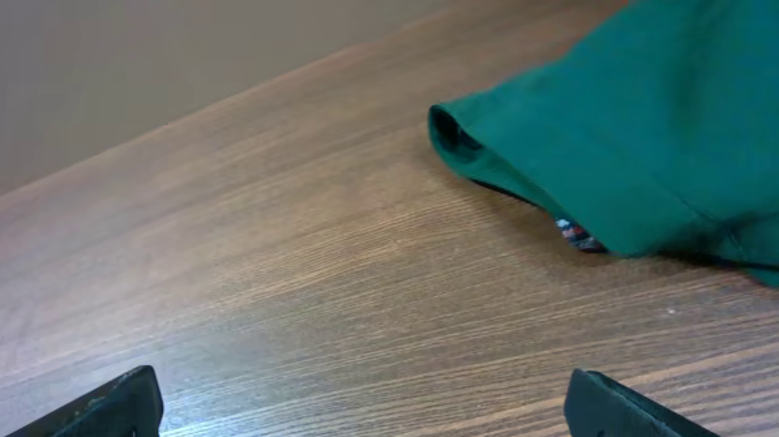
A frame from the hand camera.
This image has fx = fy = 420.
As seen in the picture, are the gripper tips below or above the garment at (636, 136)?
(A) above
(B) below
B
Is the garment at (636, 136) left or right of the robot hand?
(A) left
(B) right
B
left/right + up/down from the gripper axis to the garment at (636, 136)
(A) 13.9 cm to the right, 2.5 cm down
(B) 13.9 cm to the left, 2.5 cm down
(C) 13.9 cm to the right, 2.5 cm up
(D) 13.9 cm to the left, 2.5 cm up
C
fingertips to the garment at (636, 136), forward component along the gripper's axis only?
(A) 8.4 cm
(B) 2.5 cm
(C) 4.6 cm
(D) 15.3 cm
D
